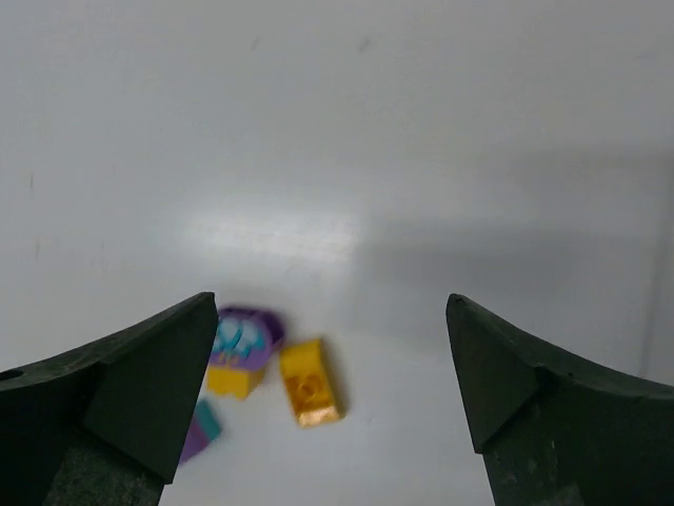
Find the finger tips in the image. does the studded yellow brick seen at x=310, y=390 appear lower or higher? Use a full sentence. The studded yellow brick seen at x=310, y=390 is lower in the image.
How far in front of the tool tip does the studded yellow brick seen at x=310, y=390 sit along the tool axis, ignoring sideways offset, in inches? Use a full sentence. The axial distance from the jaws to the studded yellow brick seen at x=310, y=390 is 1.3 in.
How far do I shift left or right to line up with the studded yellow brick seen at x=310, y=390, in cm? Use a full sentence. With respect to the gripper tips, the lateral displacement of the studded yellow brick seen at x=310, y=390 is 2.1 cm to the left.
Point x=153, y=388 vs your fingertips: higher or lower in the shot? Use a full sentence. In the shot, point x=153, y=388 appears lower than the fingertips.
